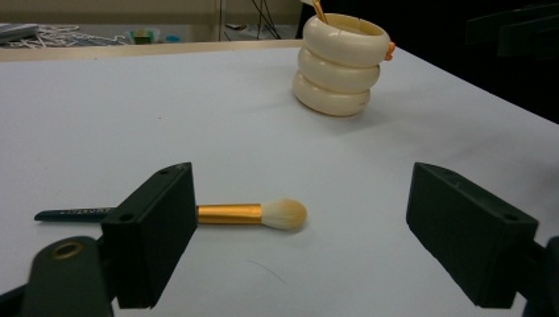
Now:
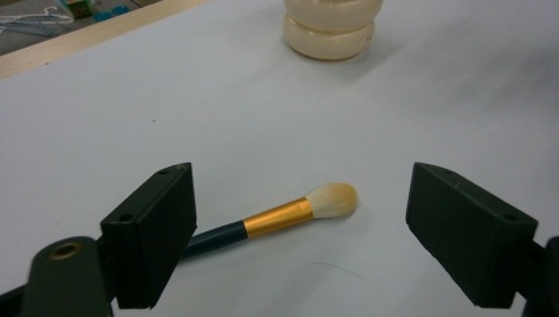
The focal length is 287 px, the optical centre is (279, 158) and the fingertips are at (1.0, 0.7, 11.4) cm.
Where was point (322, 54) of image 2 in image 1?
[319, 107]
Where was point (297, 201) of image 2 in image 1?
[251, 205]
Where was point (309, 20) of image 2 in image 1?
[314, 77]
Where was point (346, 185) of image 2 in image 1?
[299, 204]
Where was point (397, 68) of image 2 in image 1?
[382, 133]
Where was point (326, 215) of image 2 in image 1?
[273, 224]
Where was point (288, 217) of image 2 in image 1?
[237, 215]
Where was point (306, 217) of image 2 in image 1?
[254, 220]
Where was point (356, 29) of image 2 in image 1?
[352, 93]
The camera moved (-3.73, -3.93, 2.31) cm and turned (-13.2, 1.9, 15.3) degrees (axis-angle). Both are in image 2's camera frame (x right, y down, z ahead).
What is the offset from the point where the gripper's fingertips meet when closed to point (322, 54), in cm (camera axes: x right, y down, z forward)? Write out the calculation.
In image 1: (319, 107)
Lens distortion: small
With the camera's turn undone = (319, 107) rotated by (13.2, -1.9, -15.3) degrees = (287, 27)
Disparity in x = 287 - 322 = -35 px
Pixels from centre = 287 - 279 = 8 px
Depth = (focal length * move right - pixels from centre * move ahead) / disparity = (287 * (-3.73) - 8 * 2.31) / (-35) = (-1070.51 - 18.48) / (-35) = -1088.99 / (-35) = 31.1 cm
Right of the camera = (x - centre x) * depth / focal length = (322 - 279) * 31.1 / 287 = 4.7 cm
Down from the camera = (y - centre y) * depth / focal length = (54 - 158) * 31.1 / 287 = -11.3 cm
Offset = (right, down, depth) - fingertips = (4.7, -11.3, 31.1) - (1.0, 0.7, 11.4) = (3.7, -12.0, 19.7) cm
Between the fingers? no
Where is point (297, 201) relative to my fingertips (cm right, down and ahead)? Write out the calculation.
In image 1: (251, 205)
Lens distortion: small
With the camera's turn undone = (251, 205) rotated by (13.2, -1.9, -15.3) degrees = (246, 146)
Disparity in y = 146 - 201 = -55 px
Pixels from centre = 146 - 158 = -12 px
Depth = (focal length * move down - pixels from centre * move ahead) / disparity = (287 * (-3.93) - (-12) * 2.31) / (-55) = (-1127.91 - (-27.72)) / (-55) = -1100.19 / (-55) = 20.0 cm
Right of the camera = (x - centre x) * depth / focal length = (297 - 279) * 20.0 / 287 = 1.3 cm
Down from the camera = (y - centre y) * depth / focal length = (201 - 158) * 20.0 / 287 = 3.0 cm
Offset = (right, down, depth) - fingertips = (1.3, 3.0, 20.0) - (1.0, 0.7, 11.4) = (0.3, 2.3, 8.6) cm
Between the fingers? no
